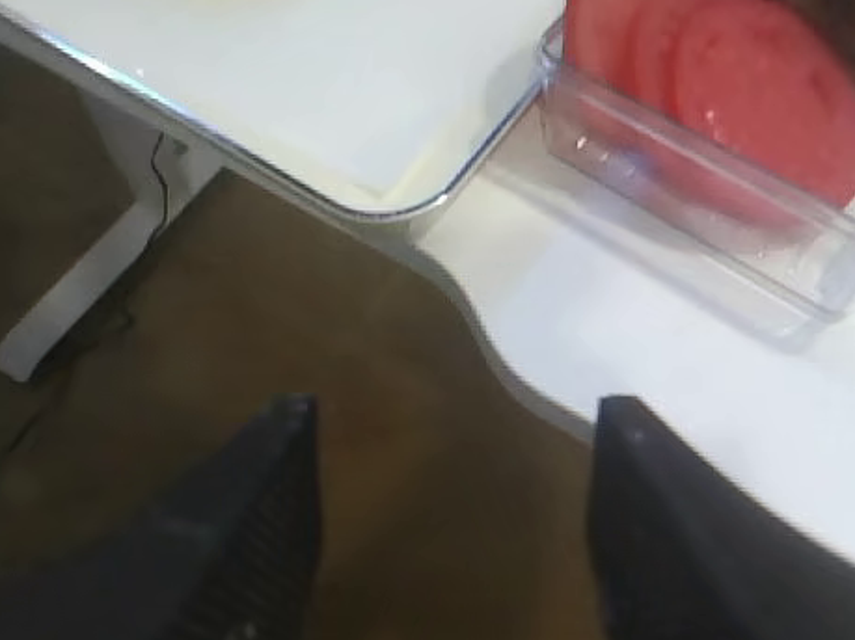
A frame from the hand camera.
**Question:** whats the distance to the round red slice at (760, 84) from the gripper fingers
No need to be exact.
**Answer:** Around 9 inches to the round red slice at (760, 84).

